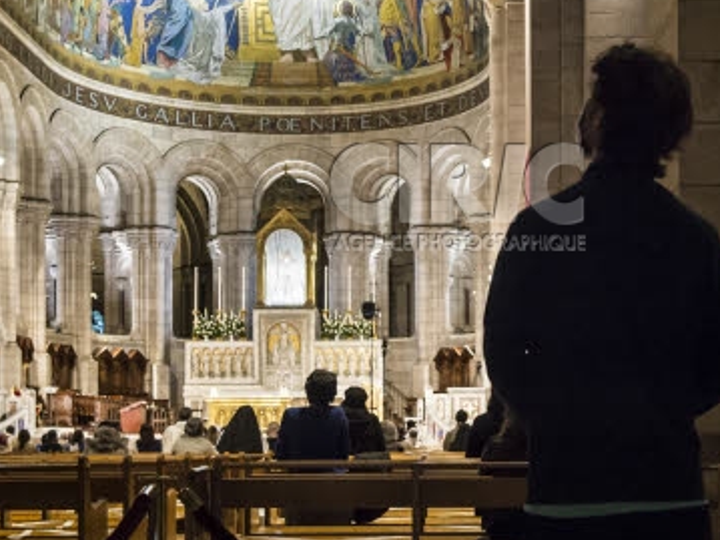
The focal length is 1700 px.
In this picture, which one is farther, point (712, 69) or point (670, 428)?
point (712, 69)

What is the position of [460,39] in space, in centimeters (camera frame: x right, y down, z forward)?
(253, -583, 4265)

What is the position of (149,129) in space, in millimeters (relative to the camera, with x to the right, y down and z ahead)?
(-5634, -3767, 45747)

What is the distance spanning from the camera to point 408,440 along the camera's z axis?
121ft

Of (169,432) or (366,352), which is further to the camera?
(366,352)

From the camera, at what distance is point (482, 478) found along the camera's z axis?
8477mm

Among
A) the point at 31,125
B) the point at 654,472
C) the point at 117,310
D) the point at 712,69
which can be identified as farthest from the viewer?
the point at 117,310

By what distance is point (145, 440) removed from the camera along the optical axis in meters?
23.4

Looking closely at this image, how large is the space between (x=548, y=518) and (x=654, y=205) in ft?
2.24

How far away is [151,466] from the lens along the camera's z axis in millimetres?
11763

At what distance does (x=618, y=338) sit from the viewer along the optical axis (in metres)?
3.38

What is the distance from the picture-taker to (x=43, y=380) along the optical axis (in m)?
39.5

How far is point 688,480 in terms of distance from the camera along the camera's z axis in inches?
132

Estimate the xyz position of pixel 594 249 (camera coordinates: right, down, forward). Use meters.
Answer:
(0.48, -0.04, 3.44)

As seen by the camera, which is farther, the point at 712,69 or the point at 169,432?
the point at 169,432

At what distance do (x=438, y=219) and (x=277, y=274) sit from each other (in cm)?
602

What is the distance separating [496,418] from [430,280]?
116 ft

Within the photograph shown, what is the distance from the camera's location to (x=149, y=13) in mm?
44735

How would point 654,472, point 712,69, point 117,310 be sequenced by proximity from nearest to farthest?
point 654,472, point 712,69, point 117,310

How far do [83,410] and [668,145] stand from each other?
3691 centimetres

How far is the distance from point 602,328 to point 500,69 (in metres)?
28.9

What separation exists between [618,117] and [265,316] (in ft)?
127

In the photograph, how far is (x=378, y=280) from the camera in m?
48.8
